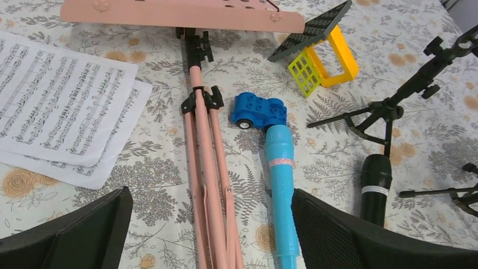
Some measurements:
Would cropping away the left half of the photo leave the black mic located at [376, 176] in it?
yes
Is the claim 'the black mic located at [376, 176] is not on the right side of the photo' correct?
no
